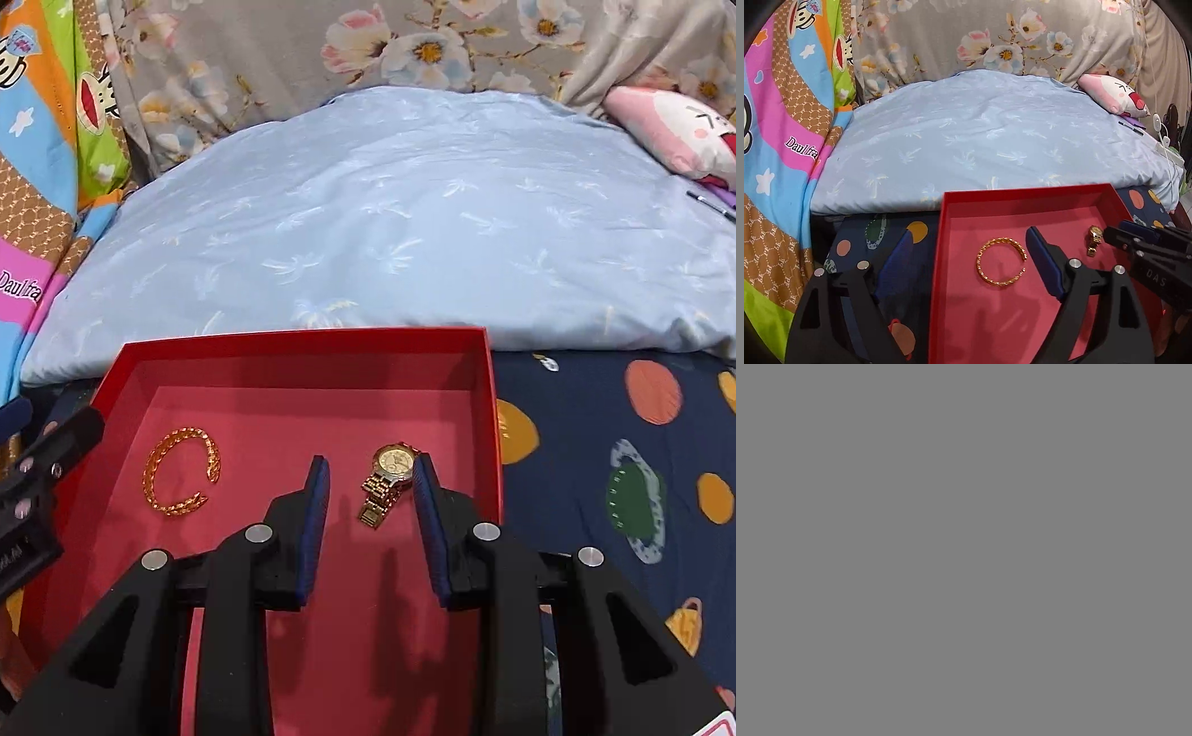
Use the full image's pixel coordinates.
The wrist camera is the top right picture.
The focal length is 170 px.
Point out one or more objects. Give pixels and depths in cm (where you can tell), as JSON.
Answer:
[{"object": "bright cartoon-monkey blanket", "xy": [786, 134]}, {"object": "pale blue quilted duvet", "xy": [982, 134], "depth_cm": 34.0}, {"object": "open gold chain-link bangle", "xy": [1001, 262]}, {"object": "pinkish-red floor", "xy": [1023, 220], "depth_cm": 21.8}]

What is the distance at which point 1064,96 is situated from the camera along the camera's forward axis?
669 mm

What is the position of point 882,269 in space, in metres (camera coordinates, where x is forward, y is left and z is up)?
(0.070, 0.043, -0.044)

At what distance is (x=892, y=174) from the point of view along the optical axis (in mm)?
255

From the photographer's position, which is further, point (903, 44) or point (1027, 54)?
point (1027, 54)

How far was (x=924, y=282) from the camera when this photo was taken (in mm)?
166

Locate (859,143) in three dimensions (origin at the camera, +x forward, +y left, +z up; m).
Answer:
(0.340, 0.255, 0.089)

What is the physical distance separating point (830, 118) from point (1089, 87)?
1.16 meters

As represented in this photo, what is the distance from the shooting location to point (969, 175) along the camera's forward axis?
0.25m

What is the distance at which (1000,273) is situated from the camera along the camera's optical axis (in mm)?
169

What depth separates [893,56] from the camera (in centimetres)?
66.0

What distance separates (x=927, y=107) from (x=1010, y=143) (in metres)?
0.34

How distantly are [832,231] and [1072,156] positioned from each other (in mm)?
458

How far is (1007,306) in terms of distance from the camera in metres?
0.14

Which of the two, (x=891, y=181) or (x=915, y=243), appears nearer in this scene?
(x=915, y=243)

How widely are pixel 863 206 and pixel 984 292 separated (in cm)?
19.9

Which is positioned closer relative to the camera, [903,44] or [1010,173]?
[1010,173]

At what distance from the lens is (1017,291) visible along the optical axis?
15.1cm
